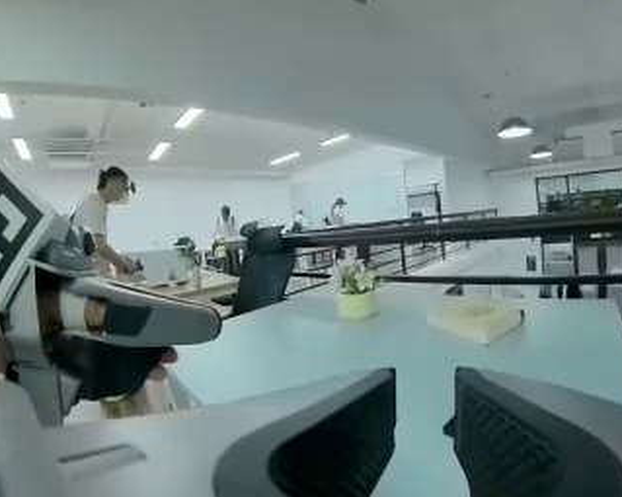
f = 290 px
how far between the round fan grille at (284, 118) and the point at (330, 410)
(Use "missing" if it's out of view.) missing
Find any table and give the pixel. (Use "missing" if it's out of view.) (387, 330)
